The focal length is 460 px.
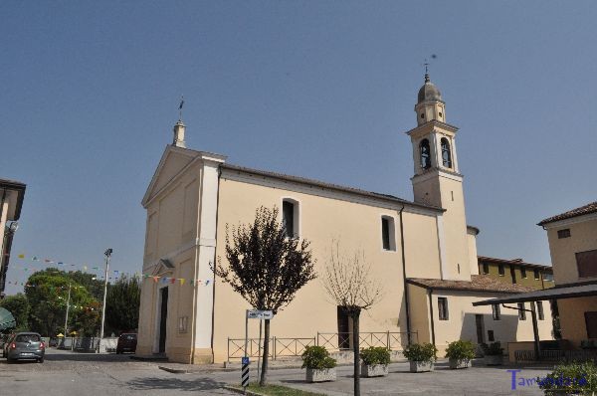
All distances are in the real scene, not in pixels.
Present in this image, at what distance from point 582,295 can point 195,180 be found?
55.3 feet

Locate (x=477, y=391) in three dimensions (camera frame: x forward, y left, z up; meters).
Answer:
(11.44, -4.40, -4.77)

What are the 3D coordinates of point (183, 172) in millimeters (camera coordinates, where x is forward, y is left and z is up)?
(23484, 5816, 1284)

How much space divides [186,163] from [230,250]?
10.6 m

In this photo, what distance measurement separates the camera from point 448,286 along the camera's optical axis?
25484mm

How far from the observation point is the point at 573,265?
22.8 m

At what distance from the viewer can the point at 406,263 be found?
88.7 feet

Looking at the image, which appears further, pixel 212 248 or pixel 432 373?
pixel 212 248

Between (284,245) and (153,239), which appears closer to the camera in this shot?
(284,245)

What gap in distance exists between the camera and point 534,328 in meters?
20.3

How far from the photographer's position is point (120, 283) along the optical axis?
1693 inches

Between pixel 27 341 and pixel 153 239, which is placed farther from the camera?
pixel 153 239

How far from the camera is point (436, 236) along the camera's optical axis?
2900cm

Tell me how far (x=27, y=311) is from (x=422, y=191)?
200ft

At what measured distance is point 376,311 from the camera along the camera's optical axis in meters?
24.8

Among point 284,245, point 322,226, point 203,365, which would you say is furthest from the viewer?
point 322,226

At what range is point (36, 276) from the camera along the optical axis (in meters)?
74.7

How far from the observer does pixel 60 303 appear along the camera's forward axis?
66375 mm

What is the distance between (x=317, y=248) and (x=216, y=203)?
5.87 m

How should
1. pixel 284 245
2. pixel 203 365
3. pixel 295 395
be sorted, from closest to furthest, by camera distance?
1. pixel 295 395
2. pixel 284 245
3. pixel 203 365

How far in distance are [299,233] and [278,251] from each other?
30.1ft

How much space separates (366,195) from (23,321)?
59890mm

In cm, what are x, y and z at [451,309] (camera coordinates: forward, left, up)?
(2516, -828, -607)
